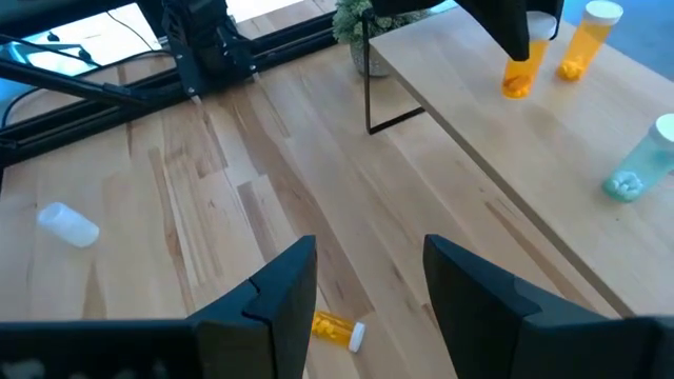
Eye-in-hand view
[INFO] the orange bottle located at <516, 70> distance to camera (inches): 10.8
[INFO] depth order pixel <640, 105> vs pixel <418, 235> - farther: pixel <418, 235>
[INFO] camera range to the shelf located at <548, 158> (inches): 10.5
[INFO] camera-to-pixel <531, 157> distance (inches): 10.6
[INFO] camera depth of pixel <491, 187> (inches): 17.0
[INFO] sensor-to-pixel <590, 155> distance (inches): 10.5
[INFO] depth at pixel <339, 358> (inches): 13.2
